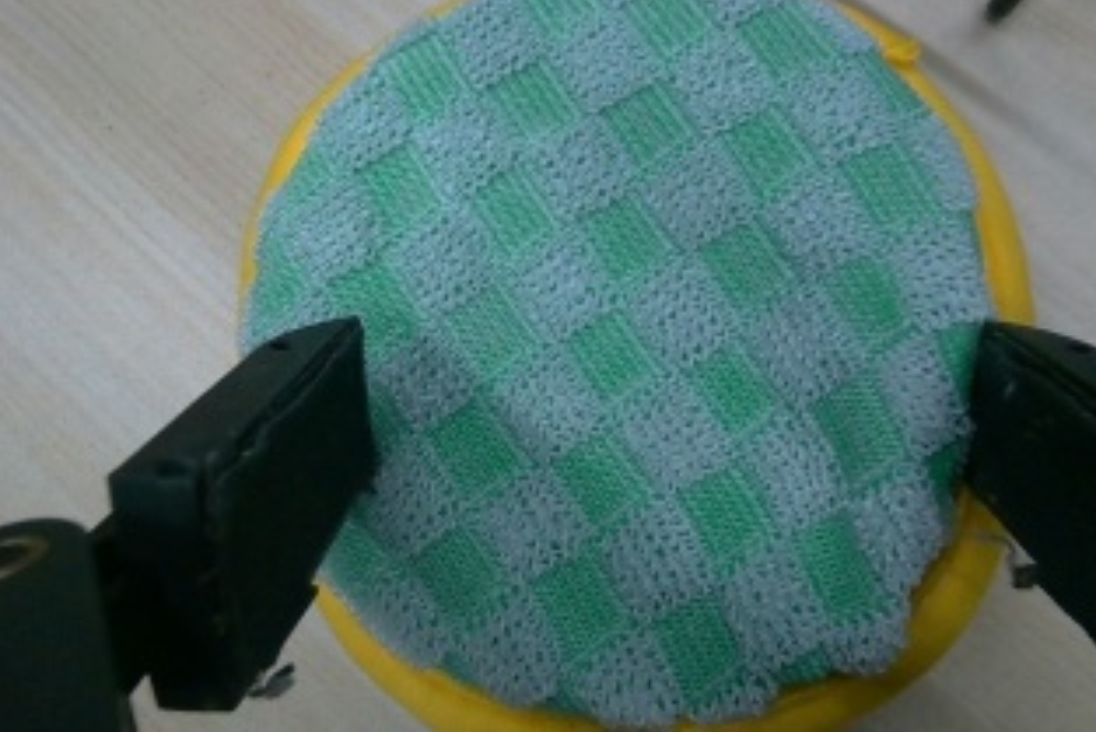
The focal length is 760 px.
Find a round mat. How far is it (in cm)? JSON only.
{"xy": [632, 327], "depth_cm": 9.9}
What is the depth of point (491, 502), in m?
0.097
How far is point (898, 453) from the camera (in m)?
0.093
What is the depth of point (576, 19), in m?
0.107
